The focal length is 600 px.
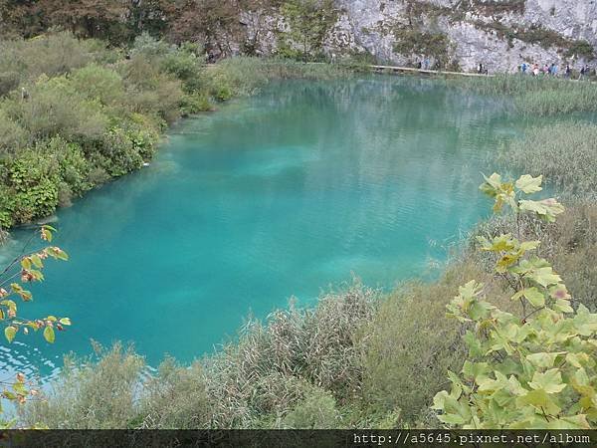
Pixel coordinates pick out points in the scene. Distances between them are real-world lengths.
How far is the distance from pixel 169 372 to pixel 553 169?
1375 centimetres

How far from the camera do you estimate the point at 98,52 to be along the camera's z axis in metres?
26.7

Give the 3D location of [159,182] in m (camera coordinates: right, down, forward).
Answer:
(-3.99, -1.19, 17.28)

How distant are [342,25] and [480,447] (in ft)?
142

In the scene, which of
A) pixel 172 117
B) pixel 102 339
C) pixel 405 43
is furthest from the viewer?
pixel 405 43

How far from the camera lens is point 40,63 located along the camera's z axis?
21.1 meters

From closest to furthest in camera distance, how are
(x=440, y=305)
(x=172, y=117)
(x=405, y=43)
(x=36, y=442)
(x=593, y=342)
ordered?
(x=593, y=342)
(x=36, y=442)
(x=440, y=305)
(x=172, y=117)
(x=405, y=43)

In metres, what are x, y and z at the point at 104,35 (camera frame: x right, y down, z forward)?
(-11.34, -11.05, 35.22)

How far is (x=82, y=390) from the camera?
6.43 meters

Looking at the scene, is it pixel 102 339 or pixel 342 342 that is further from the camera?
pixel 102 339

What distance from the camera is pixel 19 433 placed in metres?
3.43

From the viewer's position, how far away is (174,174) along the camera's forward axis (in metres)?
18.0

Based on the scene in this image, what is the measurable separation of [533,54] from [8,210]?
3602cm

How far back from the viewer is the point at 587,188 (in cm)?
1544

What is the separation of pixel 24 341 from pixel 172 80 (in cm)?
1735

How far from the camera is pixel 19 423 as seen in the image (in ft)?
20.4

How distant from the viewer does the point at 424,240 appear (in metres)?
13.4

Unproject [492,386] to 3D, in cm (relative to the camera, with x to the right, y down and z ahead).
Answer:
(81, 68, 250)

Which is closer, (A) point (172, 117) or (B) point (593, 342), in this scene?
(B) point (593, 342)

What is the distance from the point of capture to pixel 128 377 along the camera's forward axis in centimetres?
680

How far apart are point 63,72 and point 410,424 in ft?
63.8

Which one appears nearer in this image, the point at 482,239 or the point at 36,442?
the point at 482,239

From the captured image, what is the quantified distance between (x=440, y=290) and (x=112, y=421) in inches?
178
